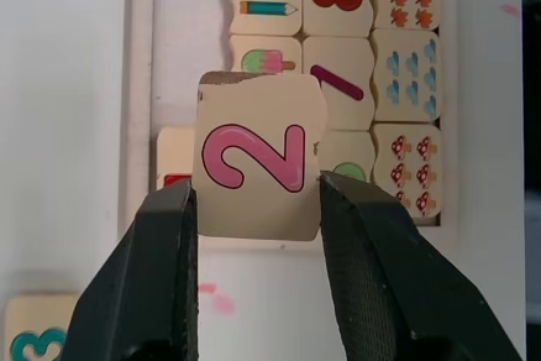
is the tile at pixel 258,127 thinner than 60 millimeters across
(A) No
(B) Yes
(B)
